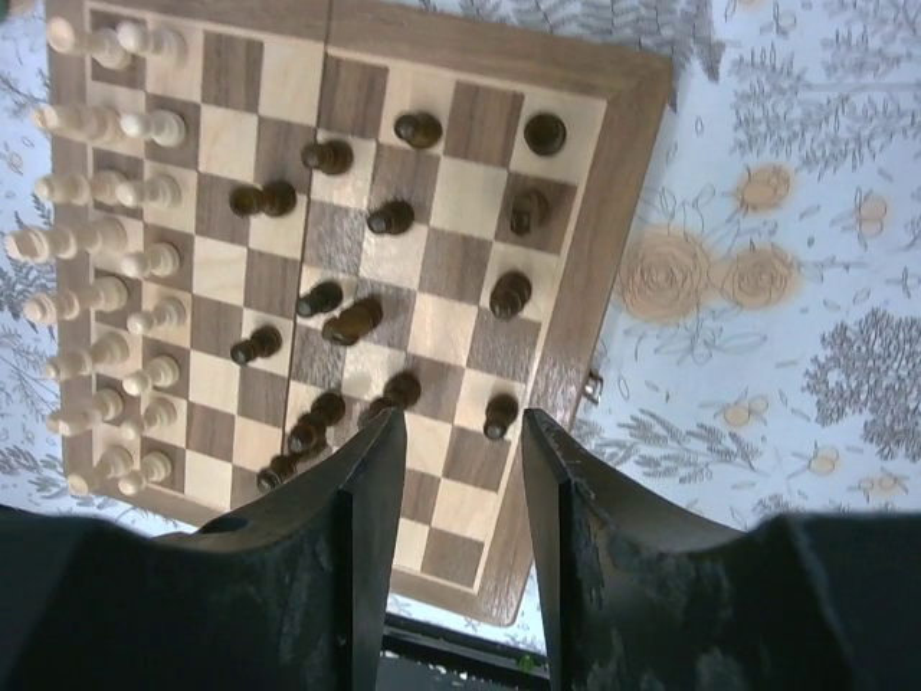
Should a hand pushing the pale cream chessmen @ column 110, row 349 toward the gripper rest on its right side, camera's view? No
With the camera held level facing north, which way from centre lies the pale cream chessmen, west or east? West
